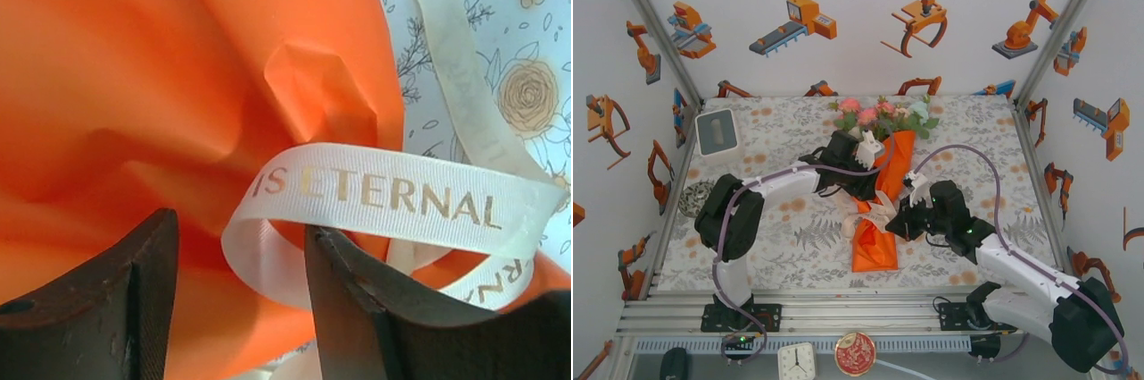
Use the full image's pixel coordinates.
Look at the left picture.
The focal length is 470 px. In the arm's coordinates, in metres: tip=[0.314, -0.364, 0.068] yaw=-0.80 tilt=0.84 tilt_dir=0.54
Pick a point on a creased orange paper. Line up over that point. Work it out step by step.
Creased orange paper: at (36, 30)
Where the gripper would land: (239, 221)
Offset right in the image ≈ -0.059 m
Offset up in the image ≈ 0.057 m
Image right, in the arm's axes = (cos(yaw), sin(yaw)) = (cos(-0.80), sin(-0.80)) = (0.697, -0.717)
Image up, in the arm's axes = (-sin(yaw), cos(yaw)) = (0.717, 0.697)
Move = offset right × image right + offset up × image up = -0.059 × (0.697, -0.717) + 0.057 × (0.717, 0.697) = (0.000, 0.082) m
New position = tip + move = (0.314, -0.364) + (0.000, 0.082) = (0.314, -0.282) m
Distance to move = √(0.000² + 0.082²) = 0.082 m
Lined up before moving (within 0.02 m)? 0.082 ≥ 0.02, so no
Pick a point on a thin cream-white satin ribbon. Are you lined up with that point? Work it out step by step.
Thin cream-white satin ribbon: at (384, 195)
Where the gripper would land: (239, 221)
Offset right in the image ≈ 0.036 m
Offset up in the image ≈ 0.010 m
Image right, in the arm's axes = (cos(yaw), sin(yaw)) = (cos(-0.80), sin(-0.80)) = (0.697, -0.717)
Image up, in the arm's axes = (-sin(yaw), cos(yaw)) = (0.717, 0.697)
Move = offset right × image right + offset up × image up = 0.036 × (0.697, -0.717) + 0.010 × (0.717, 0.697) = (0.032, -0.019) m
New position = tip + move = (0.314, -0.364) + (0.032, -0.019) = (0.346, -0.383) m
Distance to move = √(0.032² + (-0.019)²) = 0.037 m
Lined up (within 0.02 m)? 0.037 ≥ 0.02, so no
